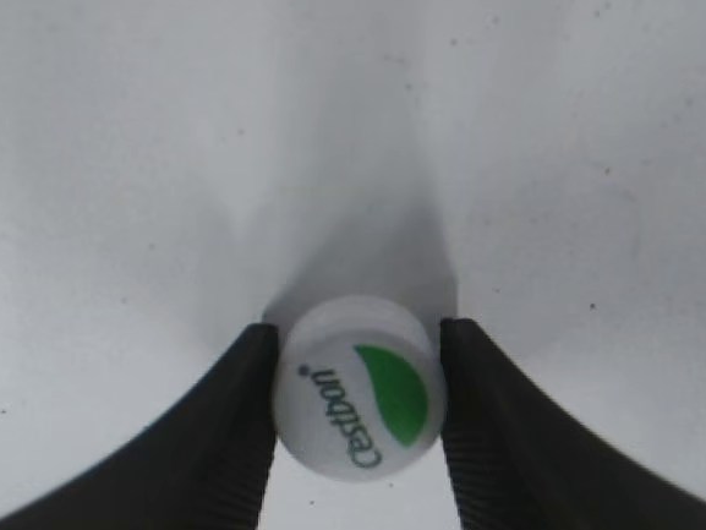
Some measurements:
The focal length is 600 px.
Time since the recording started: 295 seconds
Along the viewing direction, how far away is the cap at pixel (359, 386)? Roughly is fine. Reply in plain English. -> The range from the camera to the cap at pixel (359, 386) is 11 cm.
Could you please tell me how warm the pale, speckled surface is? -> I'm sorry, but I can't tell the surface's temperature from a photo.
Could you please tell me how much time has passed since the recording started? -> It has been 295 seconds since the recording started.
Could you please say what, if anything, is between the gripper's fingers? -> A white cap with a green leaf shape
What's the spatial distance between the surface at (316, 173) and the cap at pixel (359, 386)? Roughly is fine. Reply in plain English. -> As the crow flies, the surface at (316, 173) to the cap at pixel (359, 386) is 4 cm.
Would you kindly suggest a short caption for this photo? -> White bottle cap between dark gripper fingers
